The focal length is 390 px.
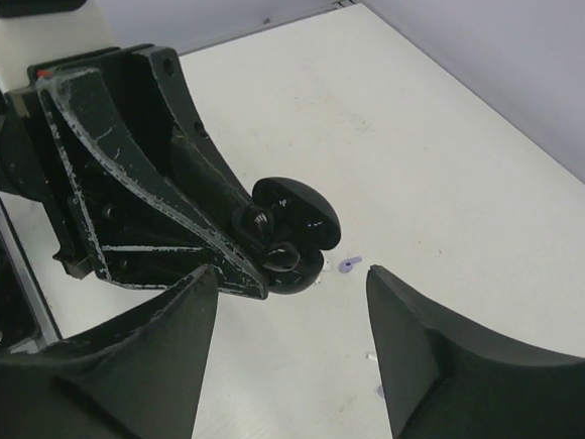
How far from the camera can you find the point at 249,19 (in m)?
0.76

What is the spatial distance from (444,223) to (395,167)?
0.11 metres

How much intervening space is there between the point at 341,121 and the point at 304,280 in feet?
1.50

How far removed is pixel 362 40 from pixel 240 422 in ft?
2.14

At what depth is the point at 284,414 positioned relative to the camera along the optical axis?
1.215ft

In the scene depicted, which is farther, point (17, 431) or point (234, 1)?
point (234, 1)

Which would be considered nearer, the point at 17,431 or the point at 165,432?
the point at 17,431

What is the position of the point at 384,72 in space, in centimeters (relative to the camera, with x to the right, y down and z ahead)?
(15.9, -25.4, 67.8)

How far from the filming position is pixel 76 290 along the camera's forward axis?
0.41 metres

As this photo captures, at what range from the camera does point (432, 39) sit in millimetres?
724

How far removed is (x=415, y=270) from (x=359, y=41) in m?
0.46

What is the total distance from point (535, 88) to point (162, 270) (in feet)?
2.14

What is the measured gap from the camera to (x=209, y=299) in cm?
13.5

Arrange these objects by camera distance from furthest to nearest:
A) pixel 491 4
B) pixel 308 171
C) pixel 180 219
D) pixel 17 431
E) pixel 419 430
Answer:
1. pixel 491 4
2. pixel 308 171
3. pixel 180 219
4. pixel 419 430
5. pixel 17 431

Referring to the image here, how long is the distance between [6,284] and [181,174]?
0.32 meters

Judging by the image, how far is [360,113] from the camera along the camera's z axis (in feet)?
2.01

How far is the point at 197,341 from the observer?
0.393 ft

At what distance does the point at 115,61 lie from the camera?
0.18m

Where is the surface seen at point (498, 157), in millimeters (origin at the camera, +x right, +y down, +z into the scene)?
(317, -95, 598)

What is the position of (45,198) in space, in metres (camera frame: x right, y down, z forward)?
(-0.111, -0.010, 0.177)

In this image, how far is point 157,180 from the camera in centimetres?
17.0

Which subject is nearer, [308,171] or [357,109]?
[308,171]

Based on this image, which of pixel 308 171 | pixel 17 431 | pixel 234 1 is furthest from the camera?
pixel 234 1
